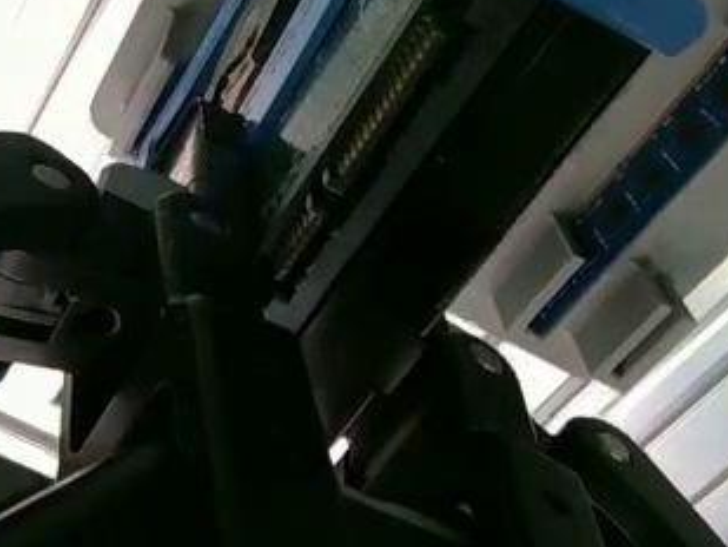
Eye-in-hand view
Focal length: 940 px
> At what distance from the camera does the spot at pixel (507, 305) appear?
approx. 32.2 centimeters
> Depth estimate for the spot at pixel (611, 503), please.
approx. 11.7 centimeters
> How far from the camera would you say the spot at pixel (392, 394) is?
approx. 12.9 centimeters
